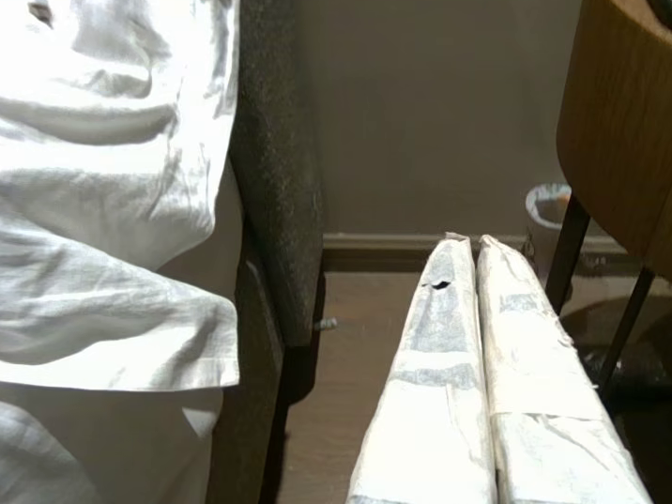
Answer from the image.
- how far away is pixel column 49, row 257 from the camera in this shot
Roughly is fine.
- 28 centimeters.
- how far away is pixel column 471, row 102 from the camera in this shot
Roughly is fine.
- 82 centimeters.
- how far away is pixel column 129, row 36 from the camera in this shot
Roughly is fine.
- 39 centimeters.
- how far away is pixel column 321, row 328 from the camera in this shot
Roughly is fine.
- 99 centimeters.
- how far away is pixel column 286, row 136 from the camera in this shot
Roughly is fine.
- 68 centimeters.
